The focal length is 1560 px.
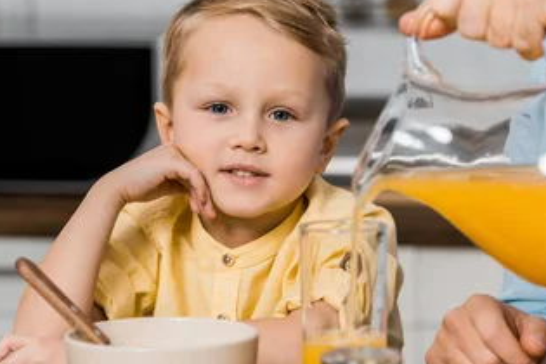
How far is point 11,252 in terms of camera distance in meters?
2.88

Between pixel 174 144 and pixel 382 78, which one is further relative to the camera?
pixel 382 78

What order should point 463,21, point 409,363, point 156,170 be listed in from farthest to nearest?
point 409,363 → point 156,170 → point 463,21

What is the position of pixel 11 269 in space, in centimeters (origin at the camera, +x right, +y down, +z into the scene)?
(-48, 16, 287)

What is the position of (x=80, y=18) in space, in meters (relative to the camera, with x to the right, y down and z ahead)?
(-0.43, -0.37, 3.51)

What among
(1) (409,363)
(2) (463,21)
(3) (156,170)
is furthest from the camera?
(1) (409,363)

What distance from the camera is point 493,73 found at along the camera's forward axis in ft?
10.3

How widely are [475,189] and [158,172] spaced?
0.52 meters

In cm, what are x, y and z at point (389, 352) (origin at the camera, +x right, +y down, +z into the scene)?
(8, 12, 106)

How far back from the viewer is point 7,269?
9.43 feet

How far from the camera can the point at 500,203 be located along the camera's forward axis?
1.16 metres

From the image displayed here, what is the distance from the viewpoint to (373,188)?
119cm

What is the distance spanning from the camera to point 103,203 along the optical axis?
5.22ft

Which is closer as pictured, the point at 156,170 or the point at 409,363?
the point at 156,170

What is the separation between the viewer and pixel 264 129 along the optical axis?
161 cm

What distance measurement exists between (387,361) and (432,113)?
0.22 metres

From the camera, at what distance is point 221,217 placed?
1.68 m

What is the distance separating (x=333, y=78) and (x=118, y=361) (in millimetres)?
586

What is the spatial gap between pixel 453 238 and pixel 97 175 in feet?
2.41

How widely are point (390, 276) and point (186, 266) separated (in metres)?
0.46

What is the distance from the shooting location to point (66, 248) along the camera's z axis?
5.16ft

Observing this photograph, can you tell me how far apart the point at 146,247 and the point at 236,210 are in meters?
0.13

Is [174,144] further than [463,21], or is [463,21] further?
[174,144]
